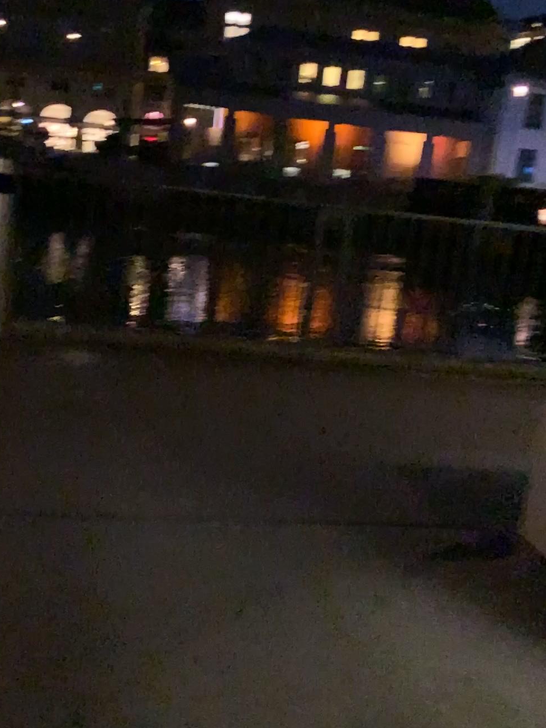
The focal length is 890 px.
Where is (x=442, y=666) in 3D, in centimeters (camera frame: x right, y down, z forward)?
(47, 85, 250)

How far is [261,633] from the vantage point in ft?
8.49

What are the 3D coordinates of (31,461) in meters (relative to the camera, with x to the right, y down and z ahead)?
(-1.02, 0.41, 3.74)

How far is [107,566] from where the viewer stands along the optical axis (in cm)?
290

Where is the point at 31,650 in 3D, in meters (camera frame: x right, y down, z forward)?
(-0.66, 0.78, 2.41)

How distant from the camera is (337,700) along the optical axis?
2.29m

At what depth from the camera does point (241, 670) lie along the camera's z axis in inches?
93.9

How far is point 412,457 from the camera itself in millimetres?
4384

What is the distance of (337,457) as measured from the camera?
427cm

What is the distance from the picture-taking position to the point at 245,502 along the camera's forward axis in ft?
11.7

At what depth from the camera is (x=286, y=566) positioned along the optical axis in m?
3.05

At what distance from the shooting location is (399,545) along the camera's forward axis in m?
3.34
